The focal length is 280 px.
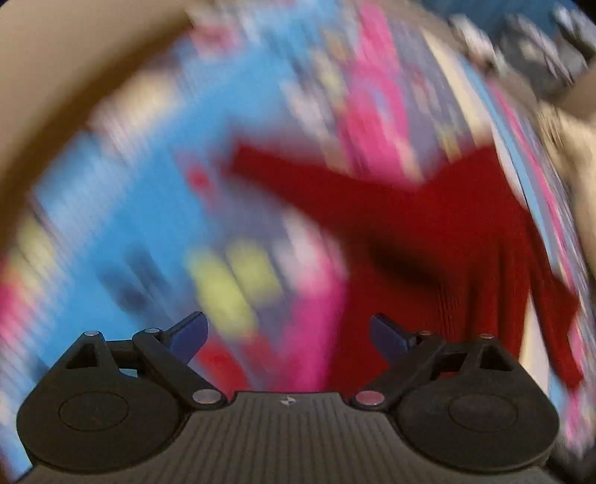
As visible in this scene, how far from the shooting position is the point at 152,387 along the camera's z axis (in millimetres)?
59

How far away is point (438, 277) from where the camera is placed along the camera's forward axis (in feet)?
0.981

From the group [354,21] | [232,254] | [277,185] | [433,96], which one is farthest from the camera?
[354,21]

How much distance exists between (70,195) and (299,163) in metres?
0.271

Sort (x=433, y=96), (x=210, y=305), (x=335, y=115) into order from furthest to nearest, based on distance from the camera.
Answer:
(x=433, y=96) > (x=335, y=115) > (x=210, y=305)

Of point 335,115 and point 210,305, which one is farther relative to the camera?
point 335,115

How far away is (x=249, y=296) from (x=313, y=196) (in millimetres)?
136

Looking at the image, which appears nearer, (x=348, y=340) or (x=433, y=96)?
(x=348, y=340)

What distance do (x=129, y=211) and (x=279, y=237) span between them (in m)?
0.155

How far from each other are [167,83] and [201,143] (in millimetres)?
144

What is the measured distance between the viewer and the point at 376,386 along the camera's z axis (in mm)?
64

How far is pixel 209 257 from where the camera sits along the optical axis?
0.250 metres

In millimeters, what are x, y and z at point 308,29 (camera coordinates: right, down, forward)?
(46, -545, 524)

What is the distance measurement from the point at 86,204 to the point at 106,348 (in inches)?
8.91

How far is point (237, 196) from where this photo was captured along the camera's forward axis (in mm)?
284

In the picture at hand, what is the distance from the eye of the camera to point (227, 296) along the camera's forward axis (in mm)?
241

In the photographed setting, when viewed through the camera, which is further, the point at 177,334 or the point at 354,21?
the point at 354,21

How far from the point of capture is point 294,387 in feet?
0.738

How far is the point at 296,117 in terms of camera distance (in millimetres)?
365

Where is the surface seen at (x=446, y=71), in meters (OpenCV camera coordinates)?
(0.575, -0.655, 0.741)

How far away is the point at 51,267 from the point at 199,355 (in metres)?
0.173

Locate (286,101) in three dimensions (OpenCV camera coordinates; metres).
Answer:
(-0.006, -0.224, 0.375)

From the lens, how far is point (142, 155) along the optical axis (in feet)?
0.879
